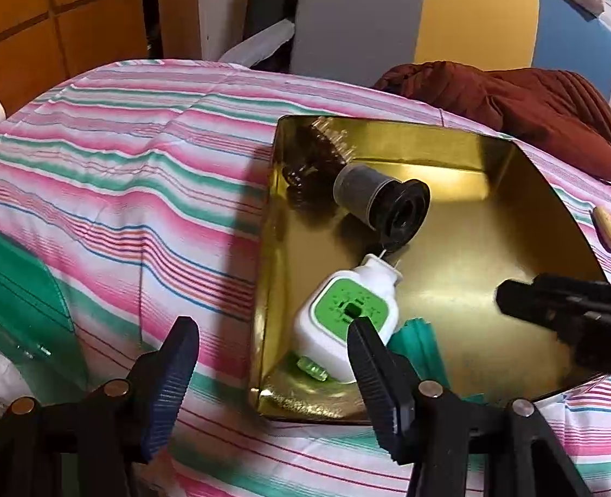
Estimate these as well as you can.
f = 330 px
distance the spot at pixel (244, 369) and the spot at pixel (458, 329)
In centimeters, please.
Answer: about 15.1 centimeters
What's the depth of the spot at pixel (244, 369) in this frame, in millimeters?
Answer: about 192 millimeters
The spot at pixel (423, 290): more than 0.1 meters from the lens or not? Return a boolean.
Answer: true
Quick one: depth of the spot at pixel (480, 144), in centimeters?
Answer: about 32.5 centimeters
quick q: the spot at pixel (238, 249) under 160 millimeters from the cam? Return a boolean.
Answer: false
